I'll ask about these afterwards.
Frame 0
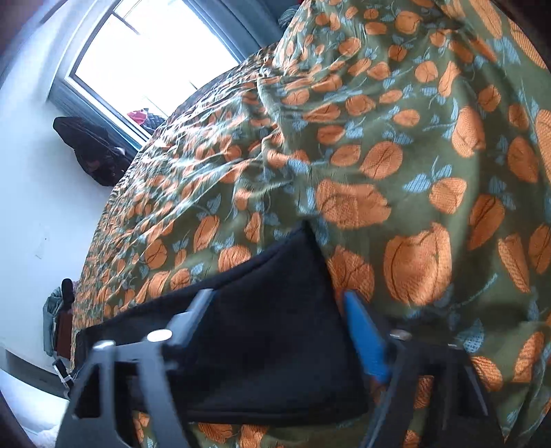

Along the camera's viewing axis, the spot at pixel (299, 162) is 199 mm out.
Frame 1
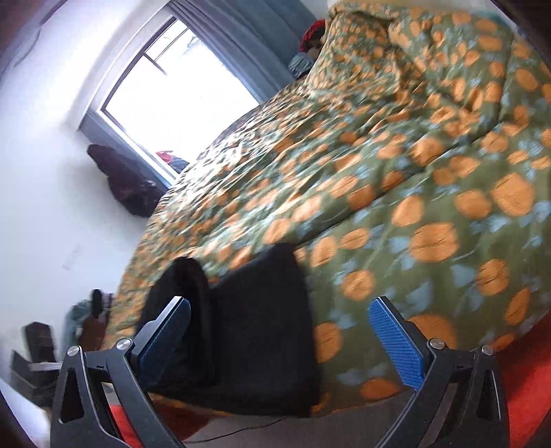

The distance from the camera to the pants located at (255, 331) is 210 mm.
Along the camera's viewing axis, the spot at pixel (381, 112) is 335 mm out.
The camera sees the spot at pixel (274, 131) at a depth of 761 mm.
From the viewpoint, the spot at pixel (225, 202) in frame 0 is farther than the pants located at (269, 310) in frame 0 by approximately 104 mm.
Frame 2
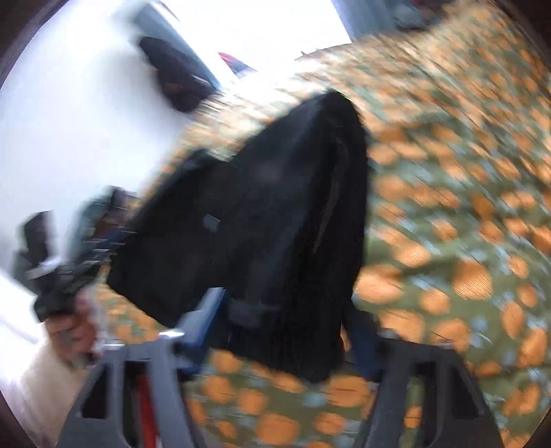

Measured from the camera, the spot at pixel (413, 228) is 229 mm away.
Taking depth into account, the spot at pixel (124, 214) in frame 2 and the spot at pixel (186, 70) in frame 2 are 1752 mm apart.
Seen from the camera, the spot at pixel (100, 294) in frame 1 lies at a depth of 1365 mm.
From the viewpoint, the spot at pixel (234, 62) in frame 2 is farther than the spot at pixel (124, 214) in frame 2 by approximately 910 mm.
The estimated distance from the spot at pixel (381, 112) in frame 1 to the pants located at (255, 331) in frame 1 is 441 mm.
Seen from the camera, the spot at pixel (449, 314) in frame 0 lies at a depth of 83 mm.
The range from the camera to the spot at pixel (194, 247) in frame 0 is 261 mm.
